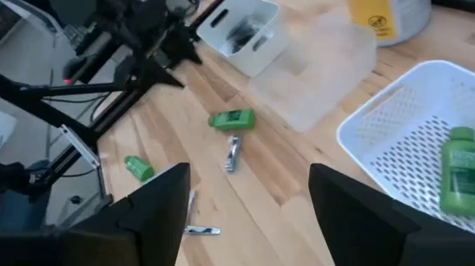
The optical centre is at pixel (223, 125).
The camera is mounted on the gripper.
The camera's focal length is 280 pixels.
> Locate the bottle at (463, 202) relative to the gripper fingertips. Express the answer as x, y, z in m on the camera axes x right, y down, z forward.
(0.237, 0.060, 0.177)
